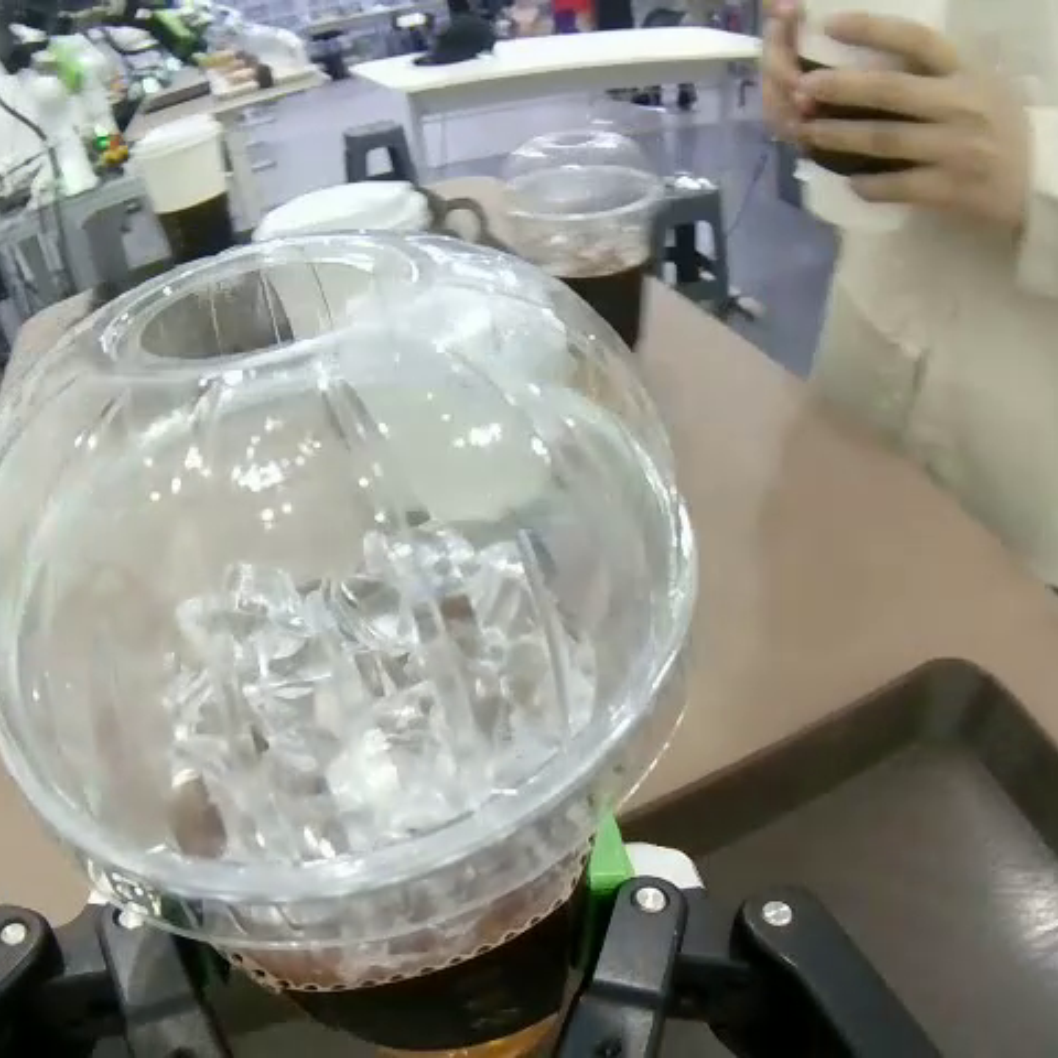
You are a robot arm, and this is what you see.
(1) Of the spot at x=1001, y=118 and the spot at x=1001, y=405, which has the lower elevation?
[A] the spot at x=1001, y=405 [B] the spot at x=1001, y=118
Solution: A
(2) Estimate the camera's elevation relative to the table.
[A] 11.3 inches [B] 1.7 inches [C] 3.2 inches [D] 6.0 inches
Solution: A
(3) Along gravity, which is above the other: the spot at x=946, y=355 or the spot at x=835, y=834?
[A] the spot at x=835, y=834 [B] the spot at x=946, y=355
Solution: B
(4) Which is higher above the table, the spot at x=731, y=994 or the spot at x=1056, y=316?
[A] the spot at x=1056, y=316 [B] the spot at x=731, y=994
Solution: B
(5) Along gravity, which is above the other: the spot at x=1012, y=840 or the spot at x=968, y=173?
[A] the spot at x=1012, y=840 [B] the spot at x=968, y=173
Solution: B
